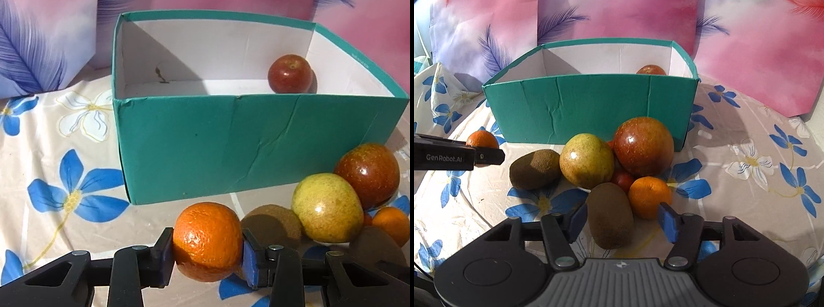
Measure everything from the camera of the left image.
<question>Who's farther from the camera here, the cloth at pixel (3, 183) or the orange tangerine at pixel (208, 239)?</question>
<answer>I'd go with the cloth.</answer>
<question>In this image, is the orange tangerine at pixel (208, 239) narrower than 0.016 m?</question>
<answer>no</answer>
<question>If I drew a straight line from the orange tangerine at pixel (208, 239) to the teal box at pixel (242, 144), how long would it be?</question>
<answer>Looks like 10.5 cm.</answer>
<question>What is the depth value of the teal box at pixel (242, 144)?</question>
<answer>20.8 cm from the camera.</answer>
